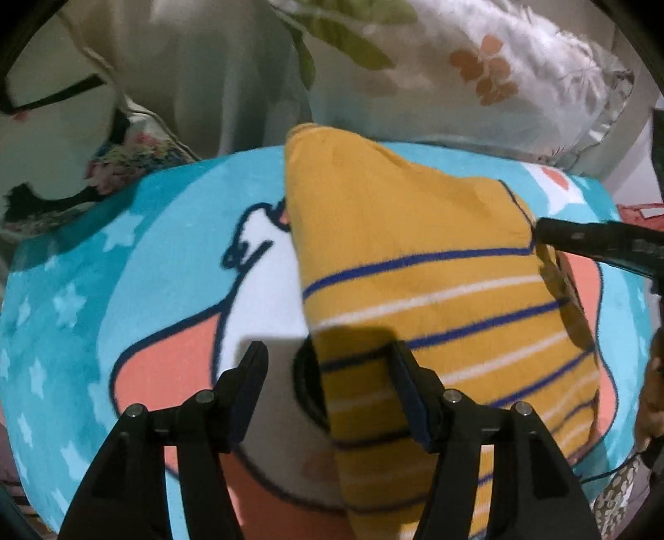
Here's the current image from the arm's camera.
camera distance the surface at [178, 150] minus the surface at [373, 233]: 10 centimeters
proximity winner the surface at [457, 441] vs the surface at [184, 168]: The surface at [457, 441]
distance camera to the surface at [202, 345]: 16 centimeters
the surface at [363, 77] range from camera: 17 centimeters
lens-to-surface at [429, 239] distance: 14 centimeters
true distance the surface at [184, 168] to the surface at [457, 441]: 30 centimeters
